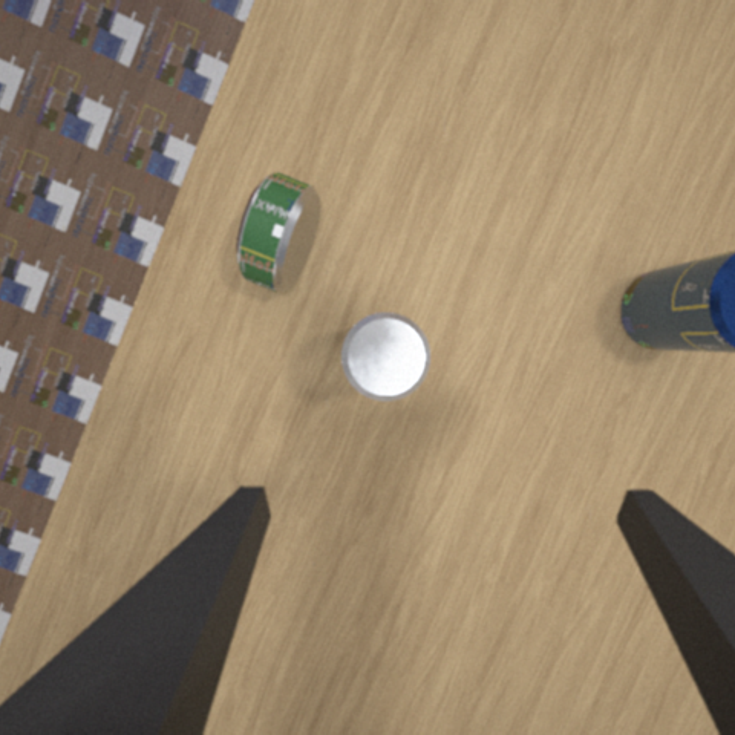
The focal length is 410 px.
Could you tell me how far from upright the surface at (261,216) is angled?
90°.
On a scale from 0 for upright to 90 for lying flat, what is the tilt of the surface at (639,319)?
0°.
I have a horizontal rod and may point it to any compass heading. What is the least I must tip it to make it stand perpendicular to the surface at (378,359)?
90°.
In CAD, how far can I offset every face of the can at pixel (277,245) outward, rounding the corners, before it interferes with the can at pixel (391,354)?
6.5 centimeters.
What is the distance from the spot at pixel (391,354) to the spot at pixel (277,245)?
11.7 centimeters.
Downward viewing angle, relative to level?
86°.
